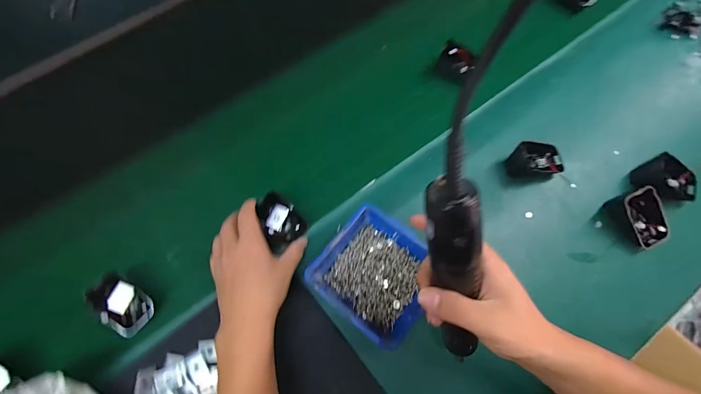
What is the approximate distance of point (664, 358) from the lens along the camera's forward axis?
460 millimetres

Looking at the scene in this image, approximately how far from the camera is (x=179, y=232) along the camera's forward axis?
0.428m

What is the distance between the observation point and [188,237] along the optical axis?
1.452ft

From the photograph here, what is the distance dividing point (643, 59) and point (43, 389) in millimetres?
897

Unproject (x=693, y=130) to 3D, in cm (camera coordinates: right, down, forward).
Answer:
(48.7, -9.4, 45.5)

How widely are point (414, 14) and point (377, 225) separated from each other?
546 mm

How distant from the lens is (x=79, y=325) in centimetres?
59.6

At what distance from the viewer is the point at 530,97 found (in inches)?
19.81

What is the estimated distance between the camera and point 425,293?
9.99 inches

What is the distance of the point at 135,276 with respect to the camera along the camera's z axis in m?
0.406

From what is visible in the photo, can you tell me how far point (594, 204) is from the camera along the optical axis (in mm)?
429

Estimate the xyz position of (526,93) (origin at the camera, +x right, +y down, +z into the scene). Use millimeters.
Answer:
(276, -163, 504)

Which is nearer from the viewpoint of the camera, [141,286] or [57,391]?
[57,391]

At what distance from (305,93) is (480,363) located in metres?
0.556

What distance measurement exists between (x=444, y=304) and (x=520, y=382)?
0.689ft

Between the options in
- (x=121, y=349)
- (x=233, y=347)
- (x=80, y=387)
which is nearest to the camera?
(x=233, y=347)

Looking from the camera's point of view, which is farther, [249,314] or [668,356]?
[668,356]

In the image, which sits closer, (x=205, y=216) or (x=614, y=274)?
(x=614, y=274)

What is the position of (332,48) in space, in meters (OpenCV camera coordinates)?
(-0.037, -0.318, 0.685)

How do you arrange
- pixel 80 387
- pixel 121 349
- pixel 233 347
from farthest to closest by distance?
pixel 121 349 → pixel 80 387 → pixel 233 347

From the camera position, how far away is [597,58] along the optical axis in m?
0.514

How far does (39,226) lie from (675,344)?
1196mm

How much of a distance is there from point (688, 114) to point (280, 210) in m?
0.606
